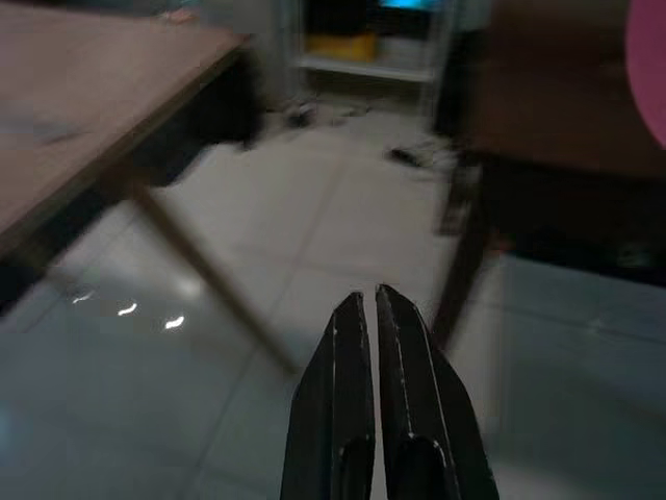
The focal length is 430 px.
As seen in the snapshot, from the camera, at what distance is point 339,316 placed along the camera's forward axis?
91 millimetres

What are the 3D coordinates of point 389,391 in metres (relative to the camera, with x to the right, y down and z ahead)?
(0.009, 0.025, 0.074)

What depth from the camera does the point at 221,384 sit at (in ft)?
2.981

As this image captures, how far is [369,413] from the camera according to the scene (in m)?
0.070

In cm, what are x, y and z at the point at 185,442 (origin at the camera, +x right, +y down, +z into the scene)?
(-30.5, 38.3, 83.8)

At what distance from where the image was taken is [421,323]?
91 mm

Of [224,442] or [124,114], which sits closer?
[124,114]

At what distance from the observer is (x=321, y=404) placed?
0.071 metres

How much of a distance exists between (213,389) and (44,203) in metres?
0.661

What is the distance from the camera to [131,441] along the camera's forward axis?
0.840 meters

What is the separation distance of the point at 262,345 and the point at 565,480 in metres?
0.615

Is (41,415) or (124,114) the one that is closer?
(124,114)

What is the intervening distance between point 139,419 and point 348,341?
94.5 centimetres

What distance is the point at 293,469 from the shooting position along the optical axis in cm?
6.6

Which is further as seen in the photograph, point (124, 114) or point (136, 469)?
point (136, 469)

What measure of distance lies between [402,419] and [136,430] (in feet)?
3.127

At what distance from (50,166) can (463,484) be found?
0.413 metres

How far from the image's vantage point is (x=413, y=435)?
65 millimetres

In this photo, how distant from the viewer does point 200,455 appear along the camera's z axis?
822 millimetres

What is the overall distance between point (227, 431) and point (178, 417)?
110 millimetres

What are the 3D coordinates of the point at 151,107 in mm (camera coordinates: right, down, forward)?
(-188, -142, 423)
